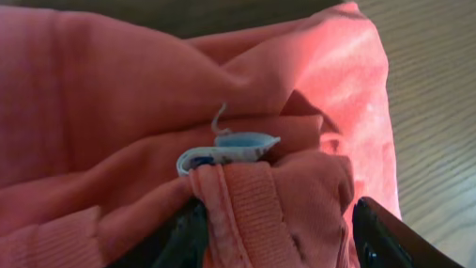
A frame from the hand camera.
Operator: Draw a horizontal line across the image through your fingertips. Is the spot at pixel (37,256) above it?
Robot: No.
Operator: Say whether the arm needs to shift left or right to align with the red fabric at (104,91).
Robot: Left.
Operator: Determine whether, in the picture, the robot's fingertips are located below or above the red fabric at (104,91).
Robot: Below.
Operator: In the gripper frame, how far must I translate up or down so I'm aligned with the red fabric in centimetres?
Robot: 2.6 cm up.
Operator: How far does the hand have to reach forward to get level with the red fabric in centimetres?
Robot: 3.5 cm.
